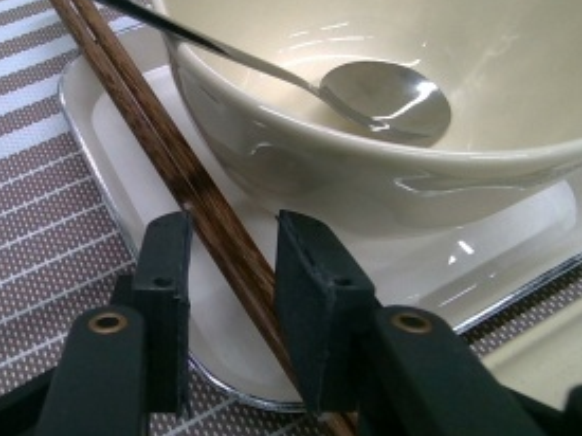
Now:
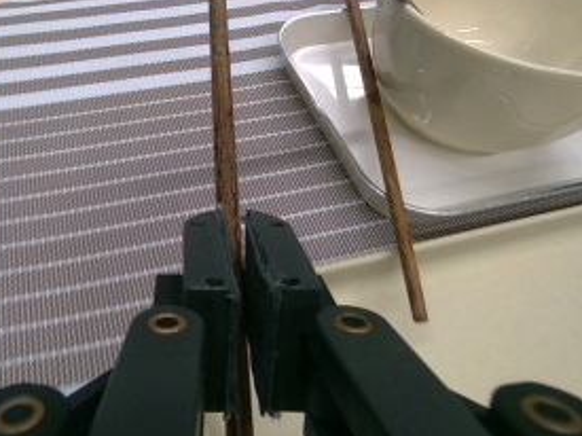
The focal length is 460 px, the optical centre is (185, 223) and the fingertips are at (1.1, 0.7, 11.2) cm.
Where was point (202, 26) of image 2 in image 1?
out of view
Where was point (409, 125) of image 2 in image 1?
[267, 209]
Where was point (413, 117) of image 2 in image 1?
[271, 202]
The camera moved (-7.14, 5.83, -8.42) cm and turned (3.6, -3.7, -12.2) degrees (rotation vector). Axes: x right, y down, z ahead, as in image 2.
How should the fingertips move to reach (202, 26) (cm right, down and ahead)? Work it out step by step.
In image 1: out of view, so can't triangulate
Estimated depth ≈ 29.1 cm
Right of the camera = (x − centre x) × depth / focal length = (202 − 185) × 29.1 / 460 = 1.1 cm
Down from the camera = (y − centre y) × depth / focal length = (26 − 223) × 29.1 / 460 = -12.5 cm
From the fingertips = (right, down, depth) − fingertips = (1.1, -12.5, 29.1) − (1.1, 0.7, 11.2) = (0.0, -13.2, 17.9) cm
If I closed now, would that point be between the fingertips? no
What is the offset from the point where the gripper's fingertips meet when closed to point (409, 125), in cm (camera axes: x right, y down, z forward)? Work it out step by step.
In image 1: (267, 209)
Lens distortion: small
Corrected for the turn = (267, 209) rotated by (-3.6, 3.7, 12.2) degrees = (296, 259)
Disparity in y = 259 − 125 = 134 px
Pixels from centre = 259 − 223 = 36 px
Depth = (focal length × move down − pixels from centre × move ahead) / disparity = (460 × 5.83 − 36 × (-8.42)) / 134 = (2681.8 − (-303.12)) / 134 = 2984.92 / 134 = 22.3 cm
Right of the camera = (x − centre x) × depth / focal length = (409 − 185) × 22.3 / 460 = 10.9 cm
Down from the camera = (y − centre y) × depth / focal length = (125 − 223) × 22.3 / 460 = -4.8 cm
From the fingertips = (right, down, depth) − fingertips = (10.9, -4.8, 22.3) − (1.1, 0.7, 11.2) = (9.8, -5.5, 11.1) cm
If I closed now, would that point be between the fingertips? no
